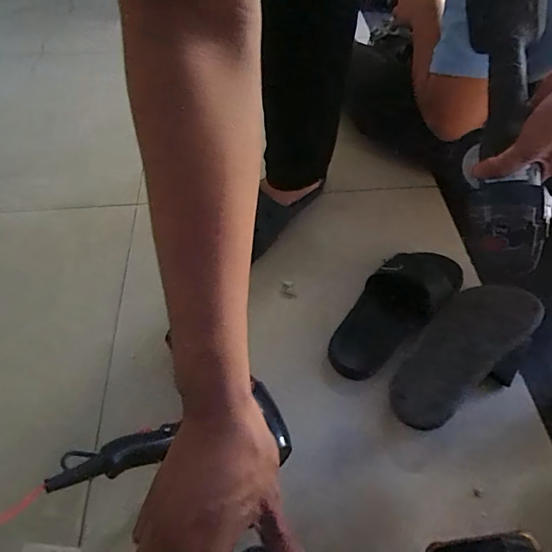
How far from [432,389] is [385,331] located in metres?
0.100

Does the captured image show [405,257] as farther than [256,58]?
Yes

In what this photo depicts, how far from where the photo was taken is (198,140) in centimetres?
26.0

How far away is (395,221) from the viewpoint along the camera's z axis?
0.851m

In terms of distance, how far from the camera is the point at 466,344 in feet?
2.077

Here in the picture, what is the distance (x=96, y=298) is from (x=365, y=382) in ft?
1.539

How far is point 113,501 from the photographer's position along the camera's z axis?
56.3 centimetres

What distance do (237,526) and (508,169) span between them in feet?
1.309

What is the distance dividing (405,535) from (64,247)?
0.715 m

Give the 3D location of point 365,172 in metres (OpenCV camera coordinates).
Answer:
(0.192, -0.227, 0.918)

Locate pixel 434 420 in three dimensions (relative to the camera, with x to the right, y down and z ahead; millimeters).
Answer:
(206, 184, 600)

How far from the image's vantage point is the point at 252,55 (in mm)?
268

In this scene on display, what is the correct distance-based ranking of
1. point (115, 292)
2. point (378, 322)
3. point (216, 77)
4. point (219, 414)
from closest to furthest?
point (216, 77) → point (219, 414) → point (378, 322) → point (115, 292)

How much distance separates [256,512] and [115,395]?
0.407 metres

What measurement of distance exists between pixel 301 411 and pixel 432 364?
0.196 metres

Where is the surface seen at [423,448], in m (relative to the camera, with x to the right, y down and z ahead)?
(0.195, 0.225, 0.618)

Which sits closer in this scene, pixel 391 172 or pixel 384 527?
pixel 384 527

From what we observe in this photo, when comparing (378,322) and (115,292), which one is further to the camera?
(115,292)

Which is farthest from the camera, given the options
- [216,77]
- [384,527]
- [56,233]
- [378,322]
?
[56,233]

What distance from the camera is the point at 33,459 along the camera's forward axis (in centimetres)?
58.0

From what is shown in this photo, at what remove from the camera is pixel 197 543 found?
28.7cm

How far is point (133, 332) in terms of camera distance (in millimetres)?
697

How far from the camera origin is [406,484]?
601 mm
